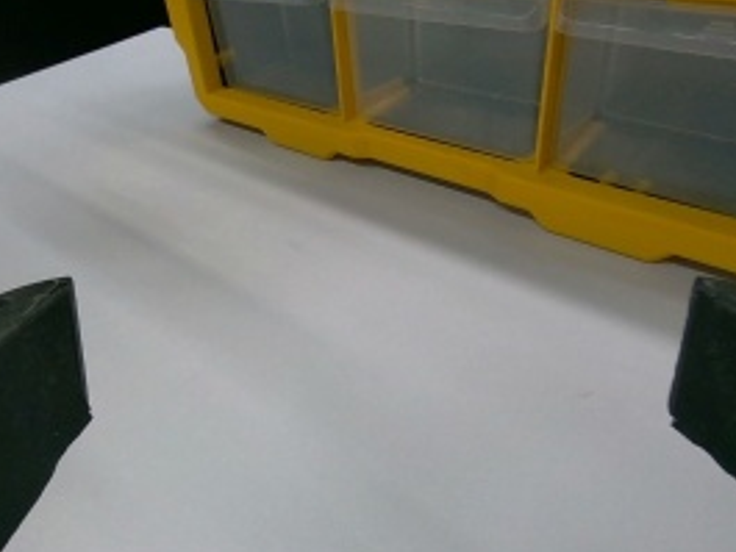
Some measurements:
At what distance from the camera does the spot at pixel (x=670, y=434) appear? 20.1 cm.
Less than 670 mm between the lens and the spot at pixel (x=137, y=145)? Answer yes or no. Yes.
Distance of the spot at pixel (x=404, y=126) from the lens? 33.7 cm.
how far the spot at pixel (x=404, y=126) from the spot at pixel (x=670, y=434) 20.5 cm.
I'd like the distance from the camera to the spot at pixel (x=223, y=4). 37.5 cm.
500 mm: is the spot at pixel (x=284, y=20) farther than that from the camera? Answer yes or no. No.
